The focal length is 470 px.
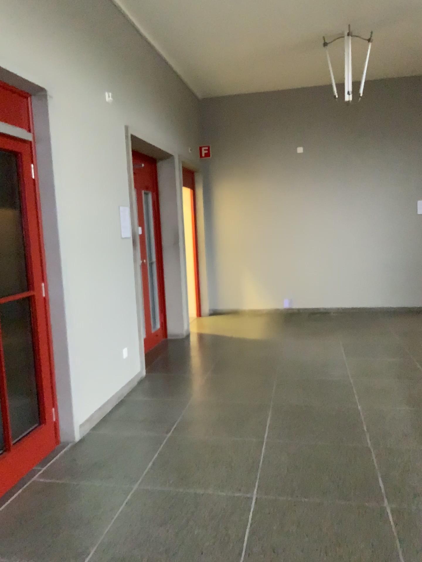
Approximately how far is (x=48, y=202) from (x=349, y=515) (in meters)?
2.55

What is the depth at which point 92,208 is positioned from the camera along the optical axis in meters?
3.78

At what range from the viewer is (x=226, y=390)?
419 centimetres

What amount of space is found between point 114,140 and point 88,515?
3.09m

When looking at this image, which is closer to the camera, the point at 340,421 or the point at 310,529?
the point at 310,529

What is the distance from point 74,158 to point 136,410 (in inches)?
80.2

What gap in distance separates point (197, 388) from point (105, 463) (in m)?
1.43

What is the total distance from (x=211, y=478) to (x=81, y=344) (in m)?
1.41

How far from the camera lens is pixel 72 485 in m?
2.73

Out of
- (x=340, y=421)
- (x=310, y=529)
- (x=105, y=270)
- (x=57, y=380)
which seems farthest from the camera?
(x=105, y=270)

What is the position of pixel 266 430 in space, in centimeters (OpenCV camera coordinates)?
(40, 111, 336)

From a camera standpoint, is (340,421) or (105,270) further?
(105,270)

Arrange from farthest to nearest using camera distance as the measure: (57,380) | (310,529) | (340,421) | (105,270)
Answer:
(105,270), (340,421), (57,380), (310,529)

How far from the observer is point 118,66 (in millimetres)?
4406

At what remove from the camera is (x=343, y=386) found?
4.16 meters

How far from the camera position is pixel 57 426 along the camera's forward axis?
10.5 feet

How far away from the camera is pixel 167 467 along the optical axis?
9.45 ft

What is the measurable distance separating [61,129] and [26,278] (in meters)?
1.06

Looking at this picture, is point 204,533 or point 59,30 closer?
point 204,533

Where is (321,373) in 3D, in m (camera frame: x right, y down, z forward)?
(1.07, 0.95, 4.54)

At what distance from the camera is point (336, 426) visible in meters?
3.38

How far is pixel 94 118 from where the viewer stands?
3.83m

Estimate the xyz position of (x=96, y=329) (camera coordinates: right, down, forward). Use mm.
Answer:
(-926, 446, 3846)
